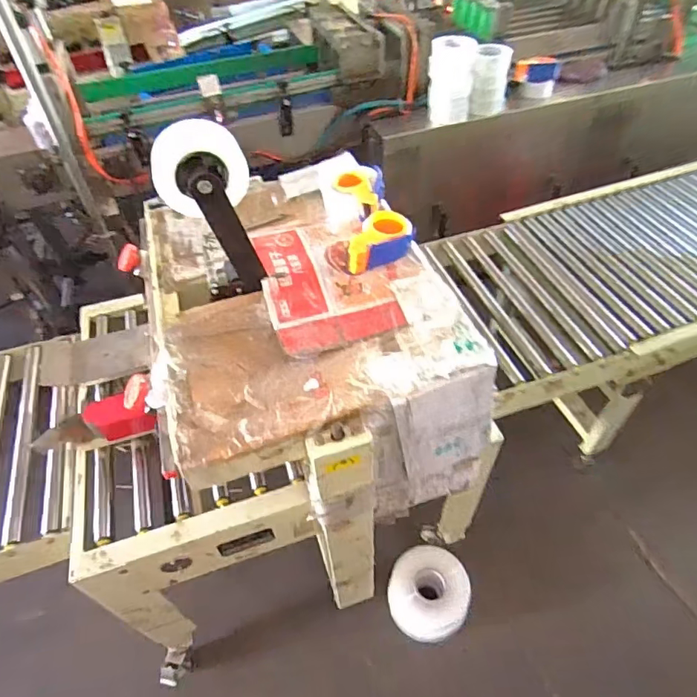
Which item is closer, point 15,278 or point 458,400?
point 458,400

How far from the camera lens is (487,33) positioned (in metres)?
1.483

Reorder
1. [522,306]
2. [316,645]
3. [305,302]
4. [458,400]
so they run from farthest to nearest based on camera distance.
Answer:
[316,645] > [522,306] > [305,302] > [458,400]

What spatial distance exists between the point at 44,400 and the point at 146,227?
45.0 cm

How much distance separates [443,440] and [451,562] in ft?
1.890

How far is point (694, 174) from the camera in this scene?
1.539 meters

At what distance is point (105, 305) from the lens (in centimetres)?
130.2

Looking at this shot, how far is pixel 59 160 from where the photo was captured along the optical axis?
1.362 metres

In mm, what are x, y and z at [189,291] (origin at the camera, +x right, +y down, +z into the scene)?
(-317, -113, 977)

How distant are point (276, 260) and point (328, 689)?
4.037ft

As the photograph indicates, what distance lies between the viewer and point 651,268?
130.3 centimetres

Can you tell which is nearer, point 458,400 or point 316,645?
point 458,400

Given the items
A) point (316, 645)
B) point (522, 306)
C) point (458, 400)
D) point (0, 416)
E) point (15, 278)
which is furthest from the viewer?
point (15, 278)

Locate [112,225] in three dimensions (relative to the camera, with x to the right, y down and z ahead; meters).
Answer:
(-0.760, -0.396, 1.582)

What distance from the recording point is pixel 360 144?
159.3cm

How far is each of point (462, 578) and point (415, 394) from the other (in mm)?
764

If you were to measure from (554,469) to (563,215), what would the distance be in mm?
849

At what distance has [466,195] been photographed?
6.025ft

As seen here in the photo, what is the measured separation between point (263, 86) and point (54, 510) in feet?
4.001

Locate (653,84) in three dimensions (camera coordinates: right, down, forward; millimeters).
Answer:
(1093, -946, 1758)

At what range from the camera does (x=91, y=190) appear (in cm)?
147.3

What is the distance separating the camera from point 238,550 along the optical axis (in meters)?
0.959

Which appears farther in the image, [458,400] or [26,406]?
[26,406]
